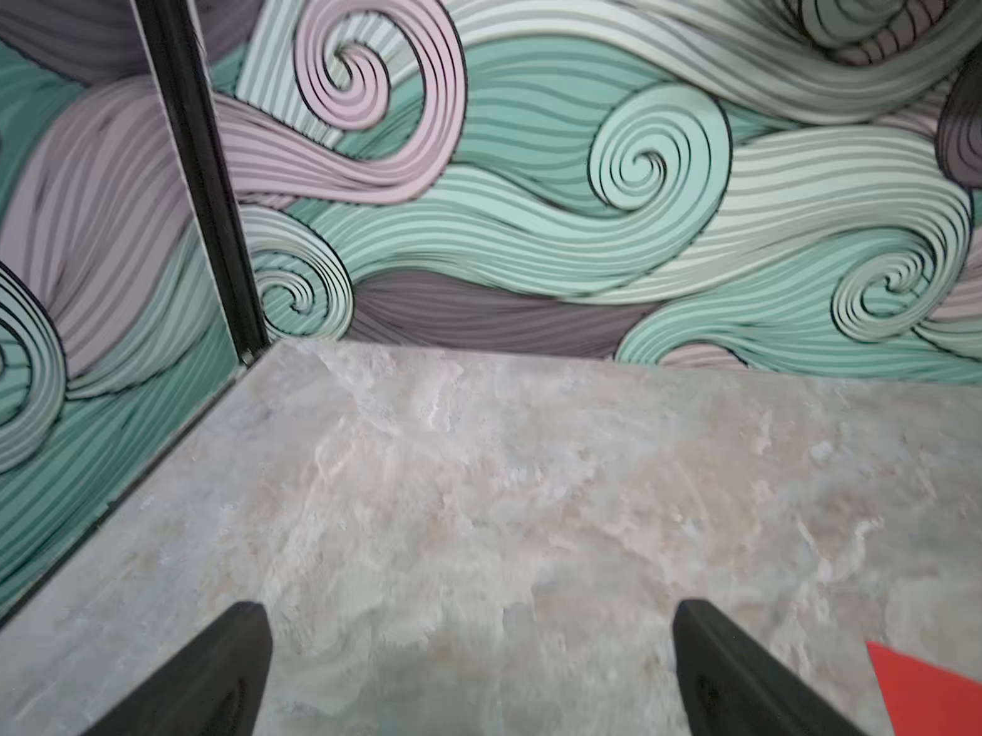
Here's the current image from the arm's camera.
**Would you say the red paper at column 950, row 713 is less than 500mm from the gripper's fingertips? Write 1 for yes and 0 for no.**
1

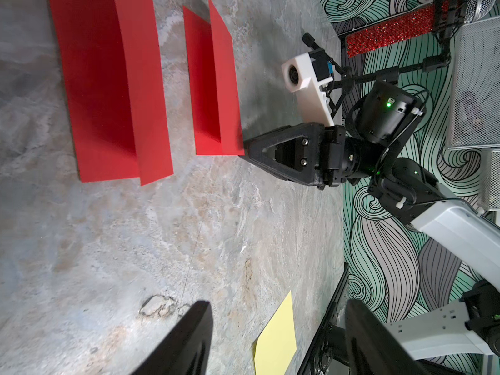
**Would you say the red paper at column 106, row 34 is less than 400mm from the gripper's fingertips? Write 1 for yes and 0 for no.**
1

